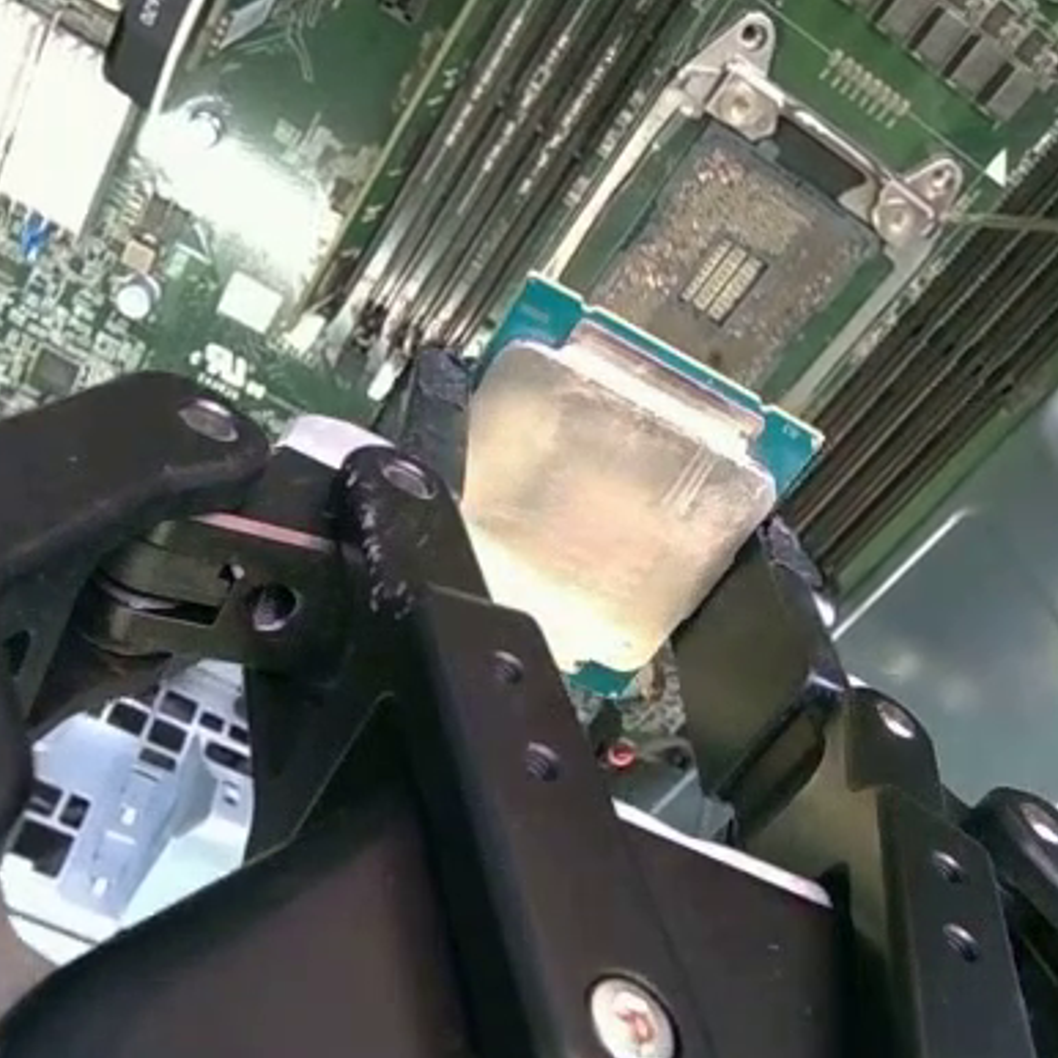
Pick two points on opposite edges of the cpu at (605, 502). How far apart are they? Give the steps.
Actual span ≈ 4.0 cm
Edges: (470, 422), (722, 571)
Apparent span = sqrt((722 - 470)^2 + (571 - 422)^2) = 293 px
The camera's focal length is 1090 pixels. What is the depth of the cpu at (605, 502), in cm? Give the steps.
Depth = focal length * actual span / apparent span = 1090 * 4.0 / 293 = 14.9 cm
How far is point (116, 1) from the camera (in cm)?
23.0
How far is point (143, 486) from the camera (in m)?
0.091
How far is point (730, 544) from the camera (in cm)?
14.6
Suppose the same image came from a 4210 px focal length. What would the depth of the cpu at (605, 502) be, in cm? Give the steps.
Depth = focal length * actual span / apparent span = 4210 * 4.0 / 293 = 57.5 cm
